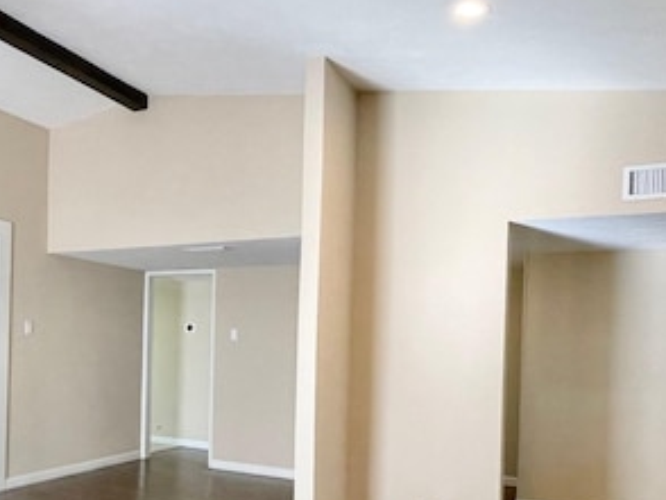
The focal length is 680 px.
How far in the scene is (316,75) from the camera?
4554 mm

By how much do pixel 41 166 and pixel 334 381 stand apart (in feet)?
11.5

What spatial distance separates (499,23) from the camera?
3.78 meters

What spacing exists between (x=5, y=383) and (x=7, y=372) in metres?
0.10

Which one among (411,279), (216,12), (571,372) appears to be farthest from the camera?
(571,372)

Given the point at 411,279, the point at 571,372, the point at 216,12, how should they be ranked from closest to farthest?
the point at 216,12 < the point at 411,279 < the point at 571,372

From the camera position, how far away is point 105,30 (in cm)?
436

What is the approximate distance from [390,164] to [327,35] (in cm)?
114

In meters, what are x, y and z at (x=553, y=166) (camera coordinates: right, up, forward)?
(1.31, 0.48, 4.63)

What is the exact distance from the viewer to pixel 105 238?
5.83m

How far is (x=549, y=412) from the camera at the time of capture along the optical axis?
595 cm

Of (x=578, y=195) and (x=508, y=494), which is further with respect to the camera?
(x=508, y=494)

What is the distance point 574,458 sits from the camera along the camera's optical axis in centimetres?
582

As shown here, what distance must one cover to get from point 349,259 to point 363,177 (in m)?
0.59

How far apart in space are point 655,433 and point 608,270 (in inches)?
52.1

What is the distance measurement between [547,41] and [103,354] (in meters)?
4.85

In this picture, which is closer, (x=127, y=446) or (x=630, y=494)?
(x=630, y=494)

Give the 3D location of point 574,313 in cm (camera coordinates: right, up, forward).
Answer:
(192, -57, 600)

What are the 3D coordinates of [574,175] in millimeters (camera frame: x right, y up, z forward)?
(1416, 412, 4586)

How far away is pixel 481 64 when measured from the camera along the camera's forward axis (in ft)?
14.3

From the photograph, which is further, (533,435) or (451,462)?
(533,435)

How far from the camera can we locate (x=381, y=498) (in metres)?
4.68

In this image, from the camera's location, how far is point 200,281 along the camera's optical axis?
8482 mm
